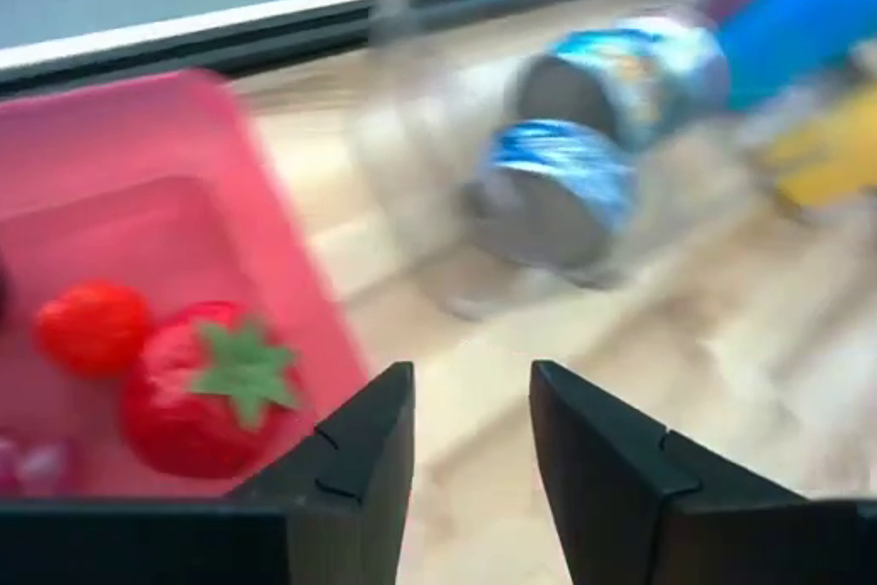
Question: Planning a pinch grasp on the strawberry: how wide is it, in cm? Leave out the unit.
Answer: 5.5

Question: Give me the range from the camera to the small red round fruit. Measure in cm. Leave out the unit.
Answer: 19.5

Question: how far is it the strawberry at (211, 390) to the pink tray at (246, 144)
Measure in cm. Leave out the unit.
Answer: 9.8

